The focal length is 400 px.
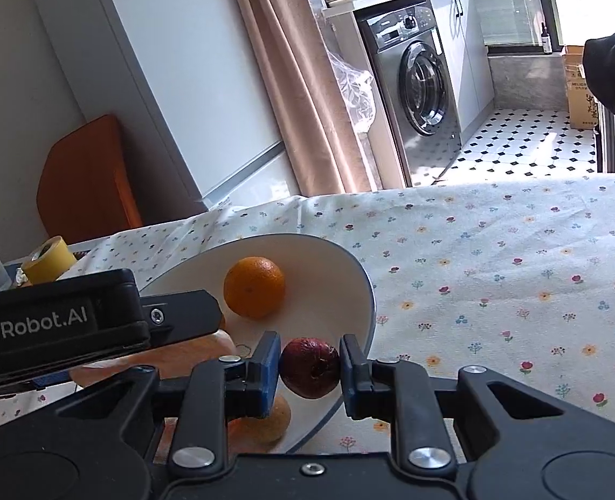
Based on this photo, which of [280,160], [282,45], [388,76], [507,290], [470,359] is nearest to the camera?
[470,359]

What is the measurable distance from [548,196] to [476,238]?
83mm

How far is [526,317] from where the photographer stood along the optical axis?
0.682ft

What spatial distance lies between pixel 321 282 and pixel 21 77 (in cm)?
134.9

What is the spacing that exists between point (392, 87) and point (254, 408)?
1.594m

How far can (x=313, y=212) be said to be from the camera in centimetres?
39.5

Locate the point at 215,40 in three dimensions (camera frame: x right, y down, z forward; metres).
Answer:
(-0.248, -0.559, 0.951)

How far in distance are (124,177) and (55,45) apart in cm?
60.4

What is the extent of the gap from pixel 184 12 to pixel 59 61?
0.564 meters

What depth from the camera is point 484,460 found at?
0.174ft

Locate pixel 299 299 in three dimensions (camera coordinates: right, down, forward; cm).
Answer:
(-0.5, 3.3, 27.0)

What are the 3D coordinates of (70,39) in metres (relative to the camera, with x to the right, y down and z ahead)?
(-0.724, -0.635, 0.942)

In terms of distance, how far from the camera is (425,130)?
1699 millimetres

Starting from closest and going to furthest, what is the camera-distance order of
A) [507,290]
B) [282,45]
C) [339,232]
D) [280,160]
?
[507,290] → [339,232] → [282,45] → [280,160]

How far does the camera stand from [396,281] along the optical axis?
276 mm

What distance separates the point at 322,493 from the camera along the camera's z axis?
50mm

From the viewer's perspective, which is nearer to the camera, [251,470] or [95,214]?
[251,470]

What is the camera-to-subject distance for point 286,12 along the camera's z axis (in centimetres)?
101.2

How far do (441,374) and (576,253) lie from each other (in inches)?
5.11

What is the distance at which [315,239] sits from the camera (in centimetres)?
28.0

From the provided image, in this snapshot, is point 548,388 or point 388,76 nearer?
point 548,388

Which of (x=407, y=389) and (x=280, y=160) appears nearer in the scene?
(x=407, y=389)

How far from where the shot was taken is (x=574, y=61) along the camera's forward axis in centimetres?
161.7
